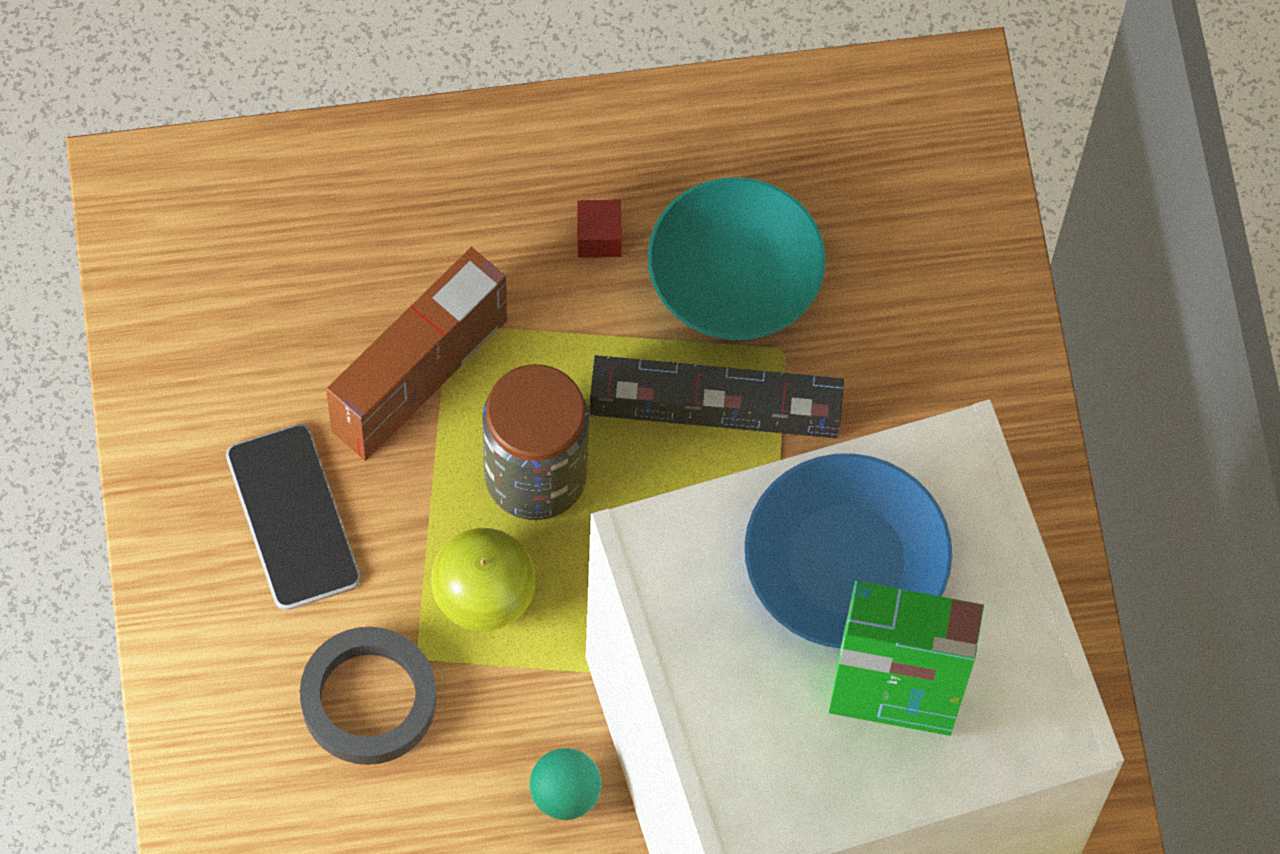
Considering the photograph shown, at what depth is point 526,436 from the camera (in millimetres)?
3221

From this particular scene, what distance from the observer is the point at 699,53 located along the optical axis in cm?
452.6

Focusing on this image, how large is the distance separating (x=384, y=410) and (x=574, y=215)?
262 mm

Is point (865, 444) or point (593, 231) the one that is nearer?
point (865, 444)

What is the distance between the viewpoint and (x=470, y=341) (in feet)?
11.058

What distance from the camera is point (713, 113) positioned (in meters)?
3.489

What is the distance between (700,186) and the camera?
11.237ft

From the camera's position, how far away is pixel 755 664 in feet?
9.709

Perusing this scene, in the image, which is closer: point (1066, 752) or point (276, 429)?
point (1066, 752)

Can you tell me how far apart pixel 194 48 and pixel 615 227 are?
4.022 ft

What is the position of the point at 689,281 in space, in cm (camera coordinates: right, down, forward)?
(4.1, -12.1, 342.7)

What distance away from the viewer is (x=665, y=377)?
10.996 ft

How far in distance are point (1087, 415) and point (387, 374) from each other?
921mm

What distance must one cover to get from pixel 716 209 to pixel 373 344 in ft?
1.085

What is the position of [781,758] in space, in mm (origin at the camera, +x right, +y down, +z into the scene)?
(101, 236, 2934)

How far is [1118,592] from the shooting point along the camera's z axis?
391.5 cm

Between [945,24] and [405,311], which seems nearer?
[405,311]

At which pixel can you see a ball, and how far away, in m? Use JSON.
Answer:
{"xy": [565, 784], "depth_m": 3.212}
